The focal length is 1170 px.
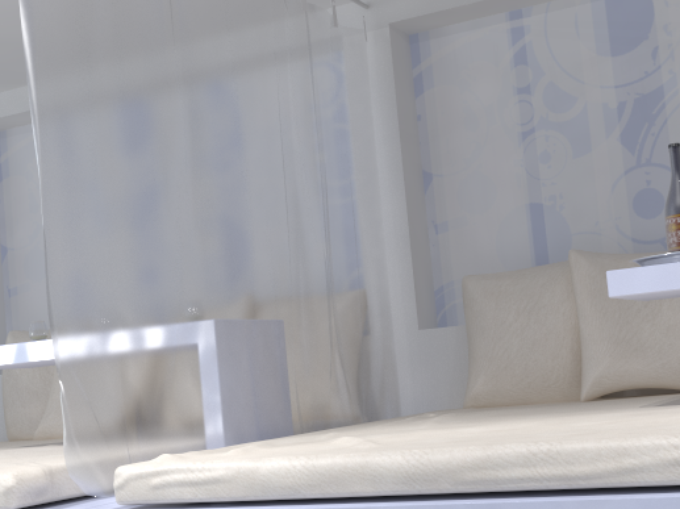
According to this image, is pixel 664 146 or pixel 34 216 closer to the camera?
pixel 664 146

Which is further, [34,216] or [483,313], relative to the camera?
[34,216]

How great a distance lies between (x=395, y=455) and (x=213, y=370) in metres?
1.09

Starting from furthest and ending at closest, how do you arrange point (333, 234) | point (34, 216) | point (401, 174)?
point (34, 216), point (401, 174), point (333, 234)

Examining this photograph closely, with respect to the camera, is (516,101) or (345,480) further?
(516,101)

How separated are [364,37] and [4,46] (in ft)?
4.82

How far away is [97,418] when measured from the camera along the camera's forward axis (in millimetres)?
2725

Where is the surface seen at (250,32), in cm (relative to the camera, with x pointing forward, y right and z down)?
(369, -28, -70)

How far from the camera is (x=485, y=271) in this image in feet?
14.8

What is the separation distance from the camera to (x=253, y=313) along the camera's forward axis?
3.45 metres

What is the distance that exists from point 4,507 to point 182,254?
0.87m

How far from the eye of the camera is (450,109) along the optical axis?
460 cm

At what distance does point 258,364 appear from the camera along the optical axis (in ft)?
11.4

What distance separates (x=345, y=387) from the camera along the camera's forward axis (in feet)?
12.8

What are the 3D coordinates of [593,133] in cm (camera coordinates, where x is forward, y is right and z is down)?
(434, 93, -44)

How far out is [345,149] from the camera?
4217 mm

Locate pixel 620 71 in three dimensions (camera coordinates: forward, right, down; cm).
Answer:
(431, 102, -67)

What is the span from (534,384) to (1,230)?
2844 mm

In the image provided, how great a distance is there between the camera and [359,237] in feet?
13.9

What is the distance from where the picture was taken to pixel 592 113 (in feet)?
14.3

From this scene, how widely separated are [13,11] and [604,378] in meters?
2.49

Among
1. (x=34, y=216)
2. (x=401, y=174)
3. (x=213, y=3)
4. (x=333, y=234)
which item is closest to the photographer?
(x=213, y=3)

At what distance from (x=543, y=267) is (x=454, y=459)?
2057 mm
